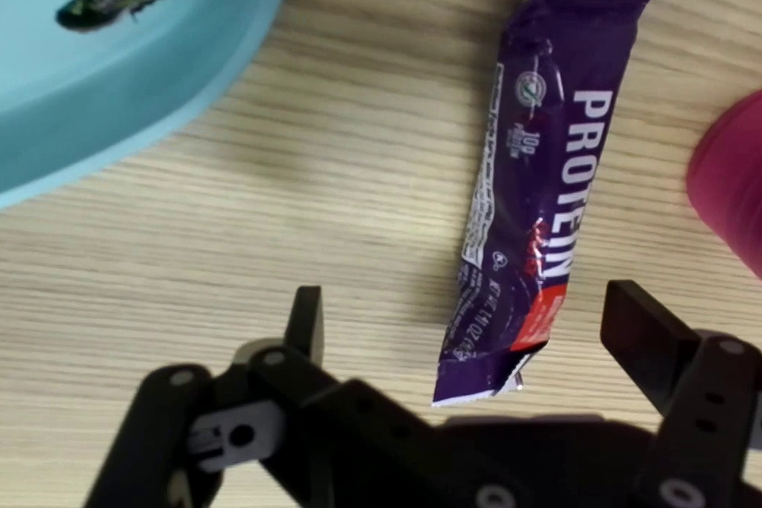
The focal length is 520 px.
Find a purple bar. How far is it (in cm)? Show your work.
Location: (540, 173)
Opposite edges: (477, 180), (583, 211)
Size in pixels = √((583 - 477)² + (211 - 180)²) = 110 px
True size ≈ 3.4 cm
Distance = focal length × true size / size in pixels = 520 × 3.4 / 110 = 16.1 cm
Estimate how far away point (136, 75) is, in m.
0.140
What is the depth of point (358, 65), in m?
0.154
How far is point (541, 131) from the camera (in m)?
0.146
